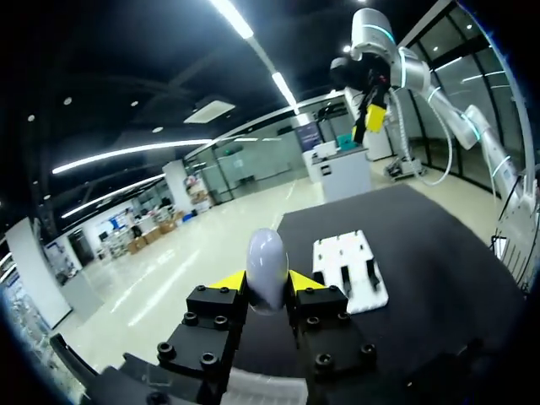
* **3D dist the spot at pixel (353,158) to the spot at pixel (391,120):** 1.10m
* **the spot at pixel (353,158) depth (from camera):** 2.40m
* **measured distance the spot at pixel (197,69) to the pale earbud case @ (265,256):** 2.96m
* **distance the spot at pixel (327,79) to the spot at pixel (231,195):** 4.55m
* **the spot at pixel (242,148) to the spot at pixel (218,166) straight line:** 1.00m
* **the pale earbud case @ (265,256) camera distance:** 0.10m
